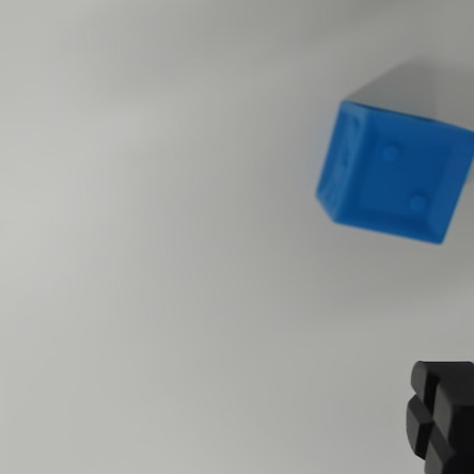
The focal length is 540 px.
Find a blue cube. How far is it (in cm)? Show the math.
Pixel: (396, 167)
Endpoints: (327, 157), (460, 190)
Size in pixels = sqrt((460 - 327)^2 + (190 - 157)^2) = 137 px
Actual size: about 6.6 cm
Distance = focal length * actual size / size in pixels = 540 * 6.6 / 137 = 26.0 cm
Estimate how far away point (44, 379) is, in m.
0.341
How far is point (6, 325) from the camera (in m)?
0.330
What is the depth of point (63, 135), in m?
0.296
